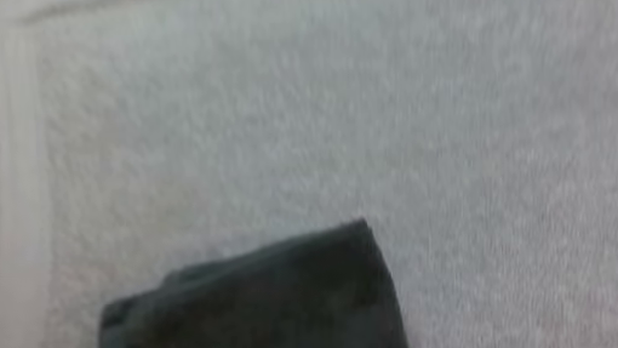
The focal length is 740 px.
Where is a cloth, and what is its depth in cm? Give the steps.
Pixel: (291, 326)
Endpoints: (102, 320), (400, 320)
Span in the image = 400 - 102 = 298 px
Real span ≈ 14.4 cm
Distance from the camera = focal length · real span / span in the image = 740 · 14.4 / 298 = 35.8 cm
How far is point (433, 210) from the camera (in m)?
0.40
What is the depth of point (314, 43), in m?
0.44
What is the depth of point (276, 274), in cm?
36.0
